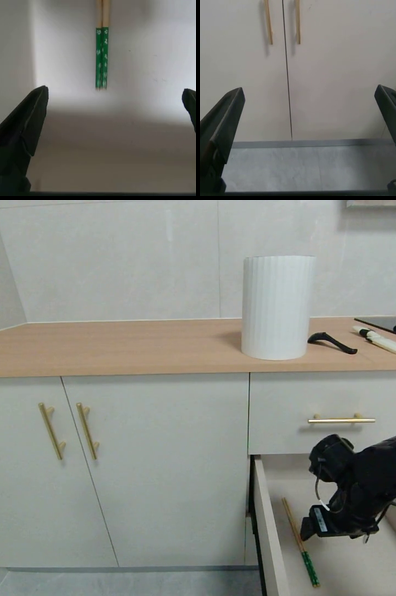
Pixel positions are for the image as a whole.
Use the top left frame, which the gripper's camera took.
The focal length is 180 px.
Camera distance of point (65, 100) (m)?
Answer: 0.264 m
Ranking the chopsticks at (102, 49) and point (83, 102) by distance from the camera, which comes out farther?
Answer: Point (83, 102)
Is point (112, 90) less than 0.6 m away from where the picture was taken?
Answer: Yep
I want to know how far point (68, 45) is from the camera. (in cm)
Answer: 23.5 cm
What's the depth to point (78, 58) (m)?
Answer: 0.241 m
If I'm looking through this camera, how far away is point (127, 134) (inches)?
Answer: 10.7 in
